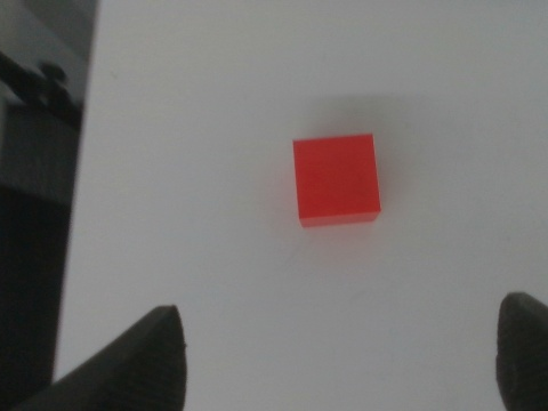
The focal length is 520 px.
Measured along the approach axis, the fingertips are short of the red cube by 18.9 centimetres.
